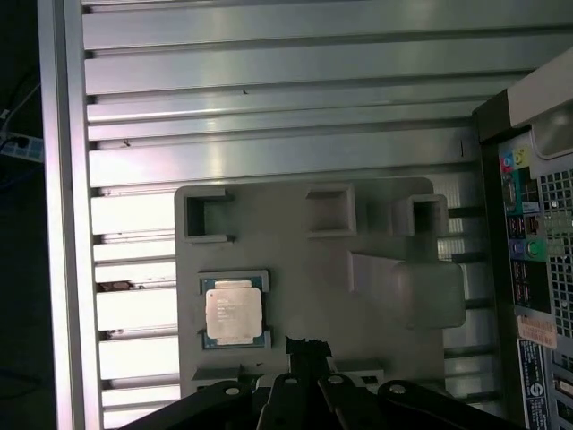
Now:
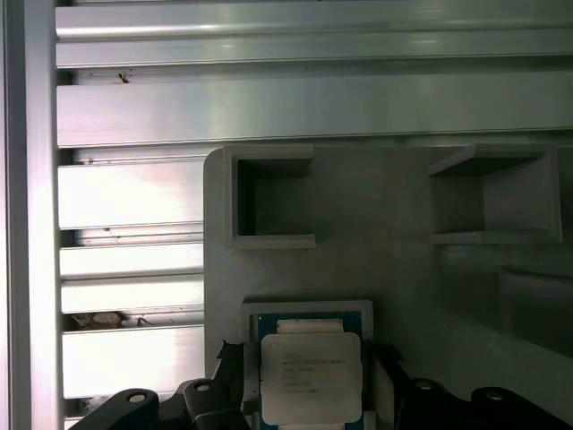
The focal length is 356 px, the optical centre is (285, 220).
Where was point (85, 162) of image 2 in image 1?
[105, 194]
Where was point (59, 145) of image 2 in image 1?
[91, 185]
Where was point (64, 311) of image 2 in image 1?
[96, 281]
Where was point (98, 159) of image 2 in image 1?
[113, 192]
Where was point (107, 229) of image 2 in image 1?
[120, 233]
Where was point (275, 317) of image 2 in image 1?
[214, 280]
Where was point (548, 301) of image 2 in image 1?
[359, 267]
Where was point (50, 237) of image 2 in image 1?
[87, 239]
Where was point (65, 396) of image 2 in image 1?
[99, 329]
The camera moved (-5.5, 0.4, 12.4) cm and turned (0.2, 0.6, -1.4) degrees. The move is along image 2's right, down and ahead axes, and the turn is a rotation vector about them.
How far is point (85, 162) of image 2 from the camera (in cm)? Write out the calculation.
In image 1: (105, 194)
Lens distortion: small
Corrected for the turn = (105, 194) rotated by (-0.2, -0.6, 1.4) degrees = (101, 191)
Shift in y = 191 - 162 = 29 px
Pixels from centre = 191 - 220 = -29 px
Depth = (focal length * move down - pixels from centre * move ahead) / shift = (356 * 0.4 - (-29) * 12.4) / 29 = (142.4 - (-359.6)) / 29 = 502 / 29 = 17.3 cm
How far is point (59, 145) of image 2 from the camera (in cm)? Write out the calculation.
In image 1: (91, 185)
Lens distortion: small
Corrected for the turn = (91, 185) rotated by (-0.2, -0.6, 1.4) degrees = (87, 181)
Shift in y = 181 - 145 = 36 px
Pixels from centre = 181 - 220 = -39 px
Depth = (focal length * move down - pixels from centre * move ahead) / shift = (356 * 0.4 - (-39) * 12.4) / 36 = (142.4 - (-483.6)) / 36 = 626 / 36 = 17.4 cm
